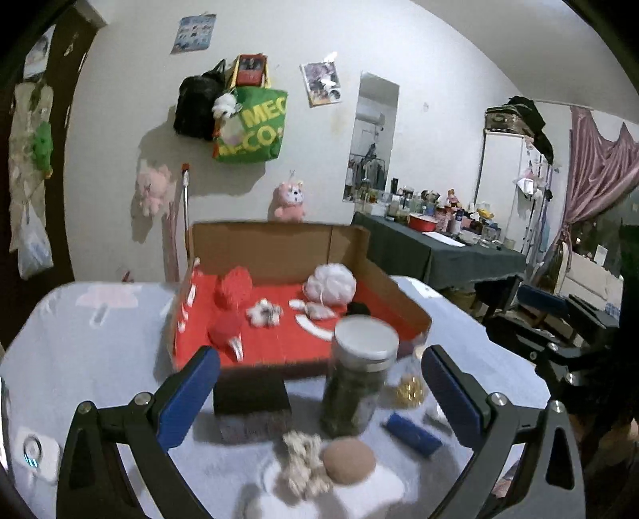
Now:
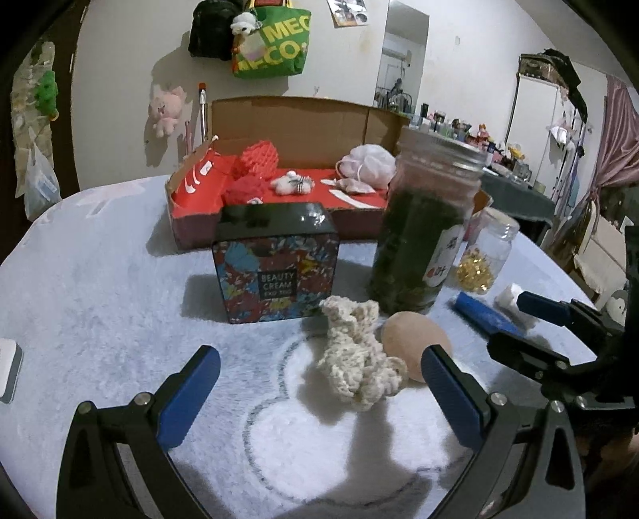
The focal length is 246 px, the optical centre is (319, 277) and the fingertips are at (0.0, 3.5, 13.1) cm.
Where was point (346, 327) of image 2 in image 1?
[298, 455]
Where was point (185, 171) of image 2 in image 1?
[176, 309]
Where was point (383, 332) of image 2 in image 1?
[325, 454]
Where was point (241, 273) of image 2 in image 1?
[233, 428]
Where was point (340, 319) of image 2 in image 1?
[294, 451]
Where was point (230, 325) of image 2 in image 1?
[228, 447]
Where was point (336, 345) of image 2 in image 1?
[293, 466]
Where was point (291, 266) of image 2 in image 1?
[263, 424]
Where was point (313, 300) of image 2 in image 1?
[279, 435]
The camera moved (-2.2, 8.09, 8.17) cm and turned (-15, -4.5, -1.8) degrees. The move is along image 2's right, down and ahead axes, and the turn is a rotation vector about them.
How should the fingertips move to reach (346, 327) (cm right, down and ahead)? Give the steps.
In image 1: (298, 455)
Lens distortion: too large to triangulate
Estimated depth ≈ 13.4 cm
Right of the camera = (x - centre x) · depth / focal length = (346 - 319) · 13.4 / 246 = 1.5 cm
Down from the camera = (y - centre y) · depth / focal length = (327 - 277) · 13.4 / 246 = 2.7 cm
Offset = (right, down, depth) - fingertips = (1.5, 2.7, 13.4) - (0.0, 3.5, 13.1) = (1.5, -0.8, 0.3) cm
Between the fingers? yes
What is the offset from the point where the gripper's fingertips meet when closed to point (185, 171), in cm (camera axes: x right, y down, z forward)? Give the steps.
In image 1: (176, 309)
Lens distortion: too large to triangulate
Estimated depth ≈ 21.2 cm
Right of the camera ≈ -14.1 cm
Down from the camera ≈ -11.1 cm
Offset = (right, down, depth) - fingertips = (-14.1, -11.1, 21.2) - (0.0, 3.5, 13.1) = (-14.1, -14.6, 8.1) cm
Between the fingers? no
